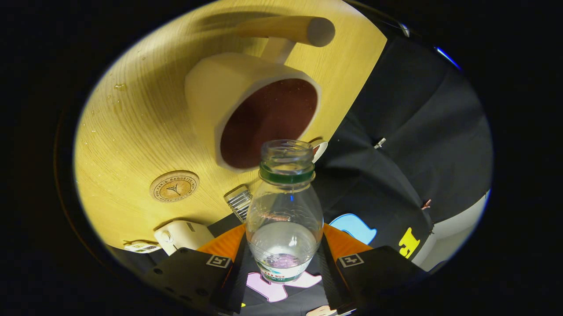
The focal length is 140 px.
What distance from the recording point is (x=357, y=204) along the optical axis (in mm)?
685

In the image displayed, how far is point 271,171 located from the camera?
0.08 metres

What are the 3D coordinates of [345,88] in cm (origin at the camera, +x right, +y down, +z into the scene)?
(16.7, -24.1, 32.3)

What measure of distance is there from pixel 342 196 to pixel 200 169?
69.2cm

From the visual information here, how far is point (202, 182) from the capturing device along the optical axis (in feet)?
0.81

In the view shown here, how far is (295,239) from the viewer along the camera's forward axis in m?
0.09

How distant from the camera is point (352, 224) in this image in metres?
0.61

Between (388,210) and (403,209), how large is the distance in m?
0.18

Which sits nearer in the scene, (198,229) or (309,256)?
(309,256)

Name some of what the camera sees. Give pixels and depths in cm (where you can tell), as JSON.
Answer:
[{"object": "clear plastic bottle", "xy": [284, 219]}, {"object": "black cloth wall", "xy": [409, 145]}, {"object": "cream cup", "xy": [246, 101]}, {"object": "wooden table", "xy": [132, 131]}, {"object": "small metal clip", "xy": [239, 202], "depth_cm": 35.4}, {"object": "long wooden handle", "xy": [290, 30]}]

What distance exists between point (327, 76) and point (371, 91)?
2.495 ft

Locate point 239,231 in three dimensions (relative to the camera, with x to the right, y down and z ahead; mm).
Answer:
(-42, 71, 114)

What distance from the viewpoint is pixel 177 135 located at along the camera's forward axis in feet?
0.43

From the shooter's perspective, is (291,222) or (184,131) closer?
(291,222)

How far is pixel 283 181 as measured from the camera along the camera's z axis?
0.272 feet

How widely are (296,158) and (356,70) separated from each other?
384 mm

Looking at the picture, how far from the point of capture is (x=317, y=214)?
95 millimetres
